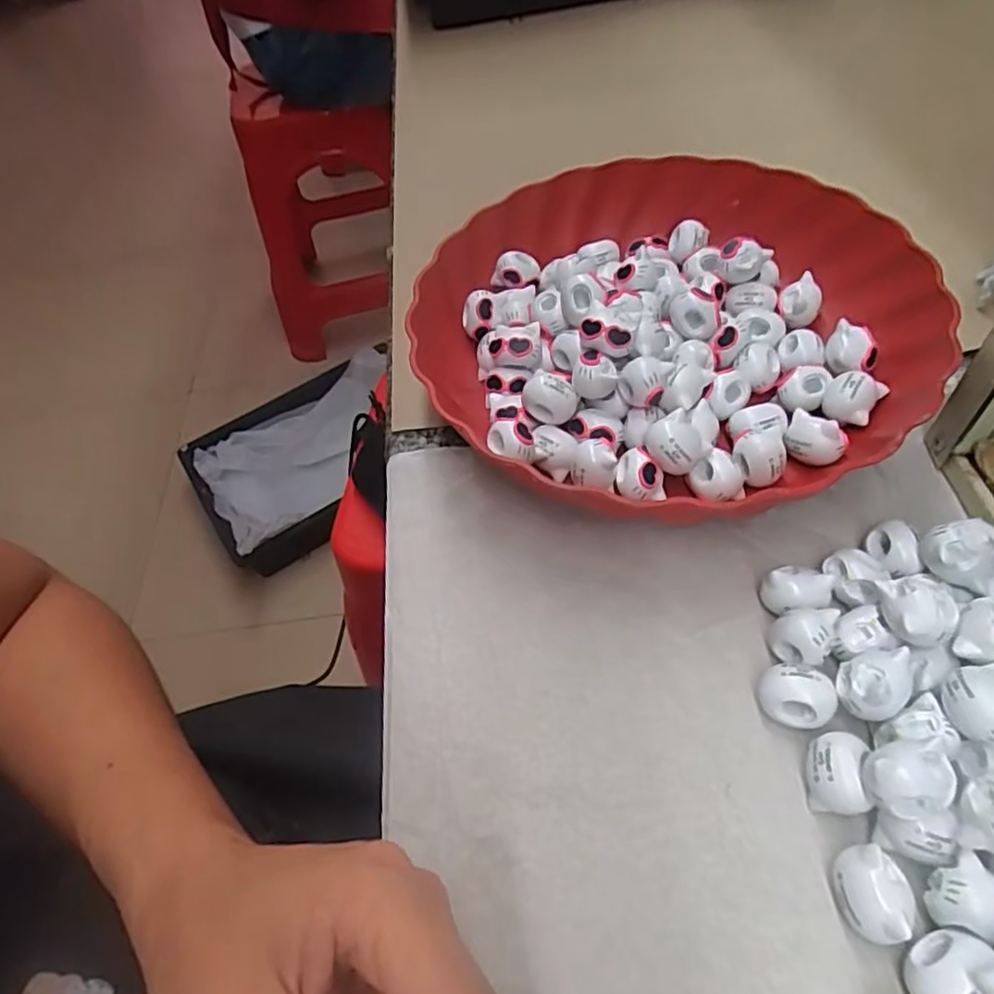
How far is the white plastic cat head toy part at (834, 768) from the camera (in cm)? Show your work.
Edges: (838, 731), (839, 815)
True size ≈ 2.9 cm
Size in pixels = √((839 - 838)² + (815 - 731)²) = 84 px
Focal length ≈ 660 px
Distance from the camera = focal length × true size / size in pixels = 660 × 2.9 / 84 = 22.8 cm
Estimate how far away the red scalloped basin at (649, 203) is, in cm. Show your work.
Edges: (405, 332), (959, 332)
True size ≈ 28.0 cm
Size in pixels = 959 - 405 = 554 px
Distance from the camera = focal length × true size / size in pixels = 660 × 28.0 / 554 = 33.4 cm
